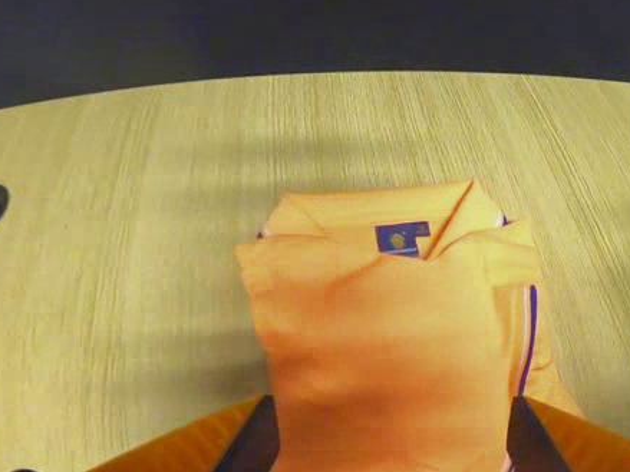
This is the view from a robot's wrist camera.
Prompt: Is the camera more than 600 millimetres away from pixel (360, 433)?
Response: no

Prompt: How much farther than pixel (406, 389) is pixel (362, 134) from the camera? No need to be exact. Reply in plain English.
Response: 141 millimetres farther.

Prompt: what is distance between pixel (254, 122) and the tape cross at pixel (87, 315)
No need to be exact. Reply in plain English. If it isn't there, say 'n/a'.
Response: n/a

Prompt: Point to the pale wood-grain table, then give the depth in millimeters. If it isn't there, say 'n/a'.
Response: (121, 267), 323 millimetres

